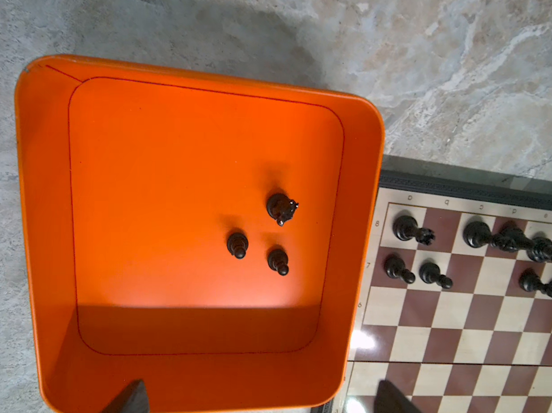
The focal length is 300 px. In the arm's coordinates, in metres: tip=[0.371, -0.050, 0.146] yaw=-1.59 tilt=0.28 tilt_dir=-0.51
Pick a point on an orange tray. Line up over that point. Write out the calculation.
Orange tray: pixel (41, 224)
Spot straight below the gripper: (232, 253)
Error right in the image ≈ -0.104 m
Error up in the image ≈ 0.034 m
Image right, in the arm's axes = (cos(yaw), sin(yaw)) = (cos(-1.59), sin(-1.59)) = (-0.019, -1.000)
Image up, in the arm's axes = (-sin(yaw), cos(yaw)) = (1.000, -0.019)
Move = error right × image right + error up × image up = -0.104 × (-0.019, -1.000) + 0.034 × (1.000, -0.019) = (0.036, 0.103) m
Target = tip + move = (0.371, -0.050) + (0.036, 0.103) = (0.407, 0.053) m
Length of the move = √(0.036² + 0.103²) = 0.109 m
Lined up to begin with (within 0.02 m)? 0.109 ≥ 0.02, so no
